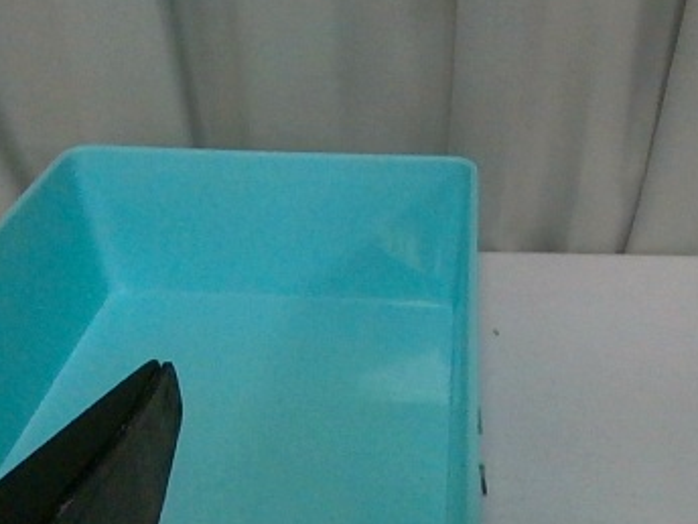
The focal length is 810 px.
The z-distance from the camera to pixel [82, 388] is 465 mm.
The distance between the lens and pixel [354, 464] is 412 mm.
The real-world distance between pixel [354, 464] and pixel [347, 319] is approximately 112 mm.
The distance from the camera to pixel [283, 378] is 464 mm.
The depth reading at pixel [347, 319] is 503 mm.
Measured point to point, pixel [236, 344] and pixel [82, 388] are 86 mm apart.
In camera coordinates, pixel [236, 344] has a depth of 488 mm.
